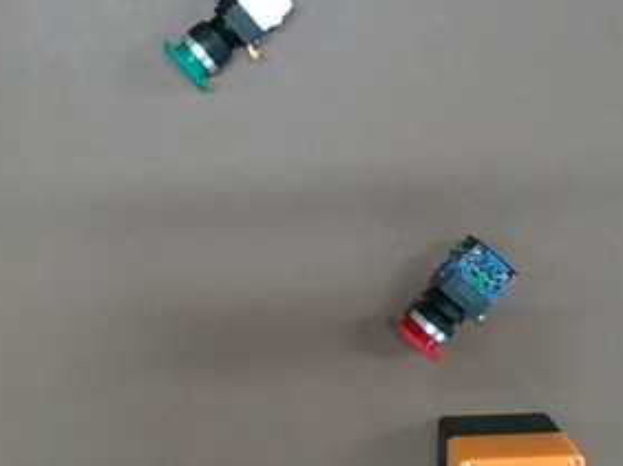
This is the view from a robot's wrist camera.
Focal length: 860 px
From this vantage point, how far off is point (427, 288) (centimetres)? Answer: approximately 56.7 cm
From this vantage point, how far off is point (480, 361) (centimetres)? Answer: approximately 58.4 cm
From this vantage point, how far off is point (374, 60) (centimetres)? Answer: approximately 53.5 cm
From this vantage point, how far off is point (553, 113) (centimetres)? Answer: approximately 55.0 cm
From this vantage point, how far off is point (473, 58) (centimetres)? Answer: approximately 53.9 cm
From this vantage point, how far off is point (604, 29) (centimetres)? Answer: approximately 54.1 cm
